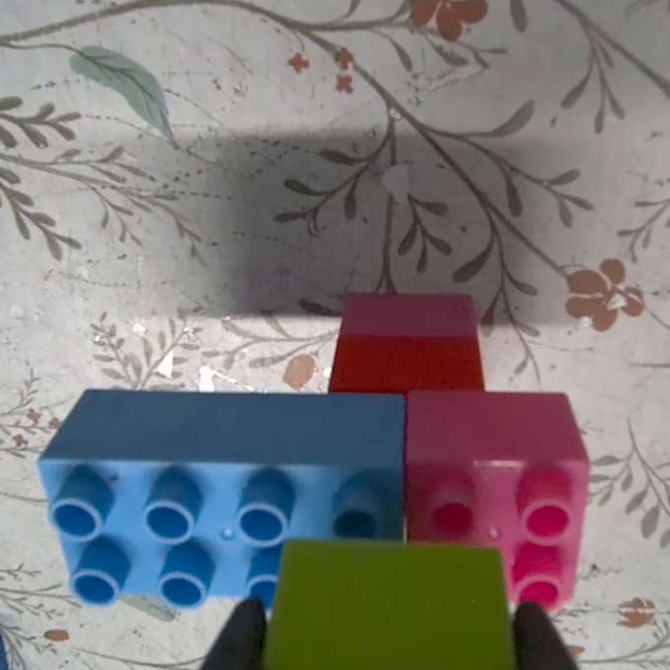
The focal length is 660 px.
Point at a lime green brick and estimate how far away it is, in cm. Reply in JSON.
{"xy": [392, 663], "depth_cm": 8.1}
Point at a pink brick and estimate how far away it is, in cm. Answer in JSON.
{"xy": [497, 489], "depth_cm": 11.3}
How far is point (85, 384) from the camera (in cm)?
18.0
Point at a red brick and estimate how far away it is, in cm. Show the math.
Pixel: (407, 347)
Opposite edges: (336, 343), (478, 343)
Size in the image = 478 - 336 = 142 px
Physical size ~ 3.1 cm
Depth = focal length * physical size / size in the image = 660 * 3.1 / 142 = 14.4 cm
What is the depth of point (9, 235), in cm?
16.4
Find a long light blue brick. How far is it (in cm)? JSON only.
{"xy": [227, 489], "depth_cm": 11.5}
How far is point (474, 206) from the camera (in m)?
0.156
